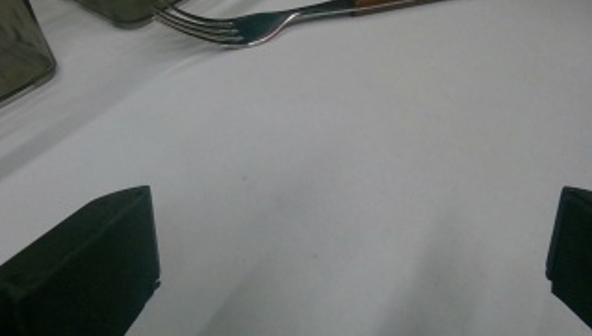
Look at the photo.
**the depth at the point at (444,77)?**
20.1 cm

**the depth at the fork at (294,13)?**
21.5 cm

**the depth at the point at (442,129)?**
17.8 cm

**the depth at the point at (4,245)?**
12.9 cm

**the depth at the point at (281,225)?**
14.1 cm

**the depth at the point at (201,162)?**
15.5 cm

